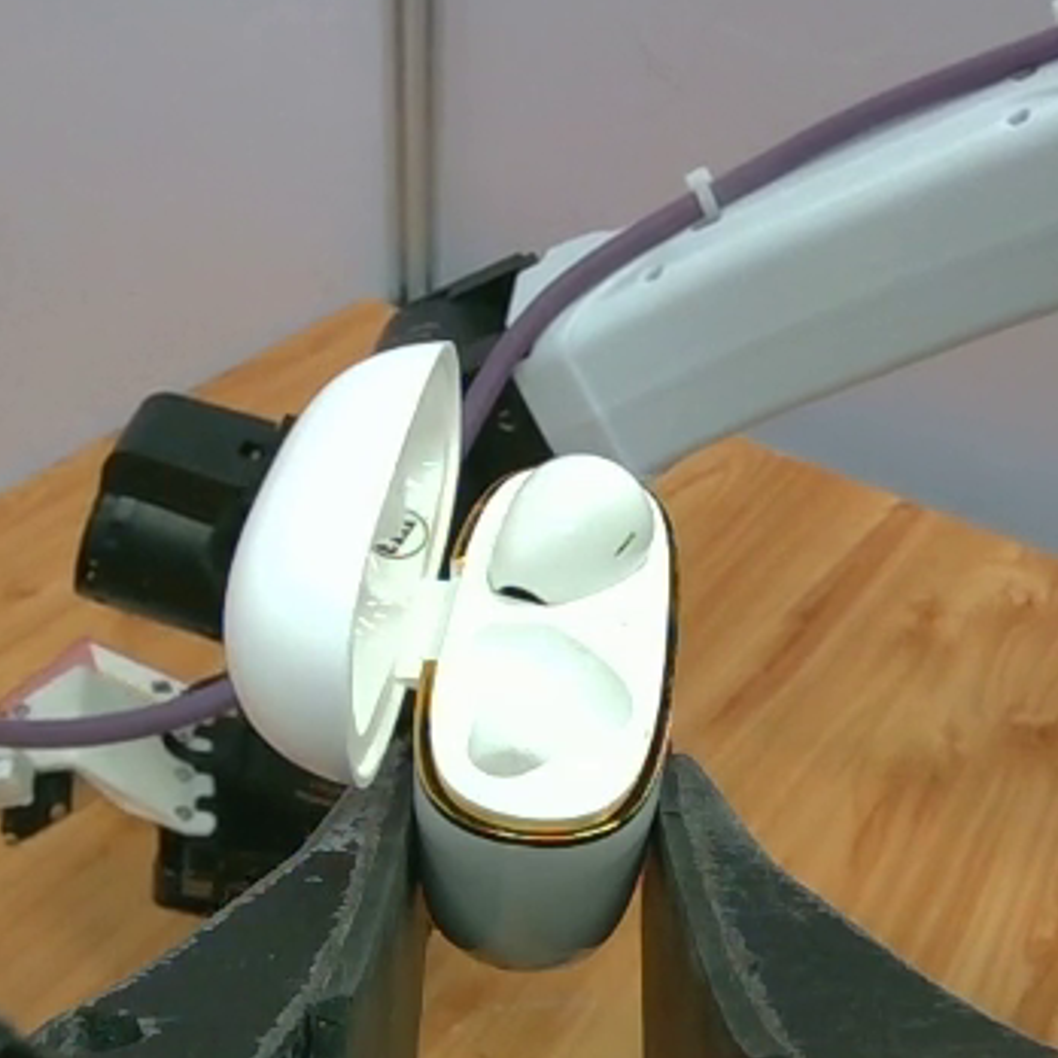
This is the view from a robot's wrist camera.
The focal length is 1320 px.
Please tell me the depth of the white charging case as seen from the camera. Answer: 4.4 inches.
To pick up the earbud at x=579, y=524, how wide is it across? Answer: 0.6 inches.
